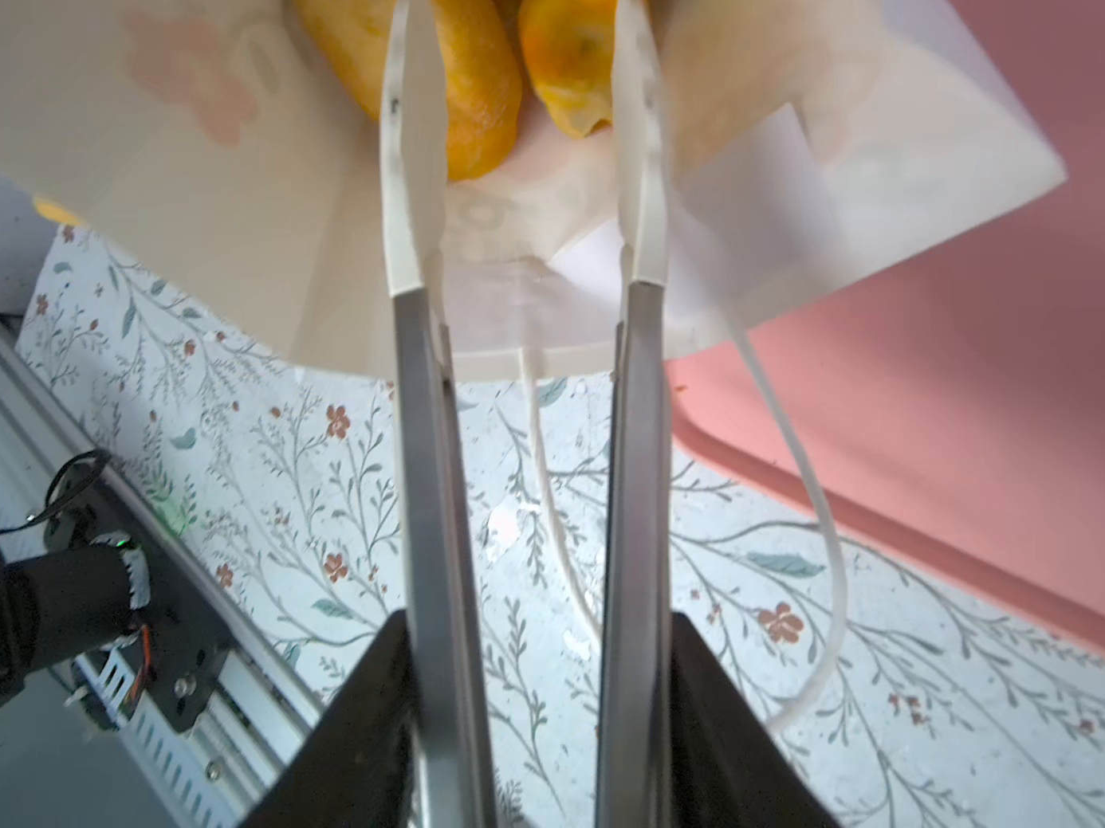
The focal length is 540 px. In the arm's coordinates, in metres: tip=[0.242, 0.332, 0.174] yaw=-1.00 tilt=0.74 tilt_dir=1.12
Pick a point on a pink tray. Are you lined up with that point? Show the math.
Pink tray: pixel (1048, 398)
Where the gripper would land if it went straight down: (535, 641)
Error right in the image ≈ 0.125 m
Error up in the image ≈ 0.042 m
Image right, in the arm's axes = (cos(yaw), sin(yaw)) = (cos(-1.00), sin(-1.00)) = (0.540, -0.841)
Image up, in the arm's axes = (-sin(yaw), cos(yaw)) = (0.841, 0.540)
Move = error right × image right + error up × image up = 0.125 × (0.540, -0.841) + 0.042 × (0.841, 0.540) = (0.103, -0.082) m
New position = tip + move = (0.242, 0.332) + (0.103, -0.082) = (0.345, 0.250) m
Distance to move = √(0.103² + (-0.082)²) = 0.132 m
Lined up (within 0.02 m)? 0.132 ≥ 0.02, so no
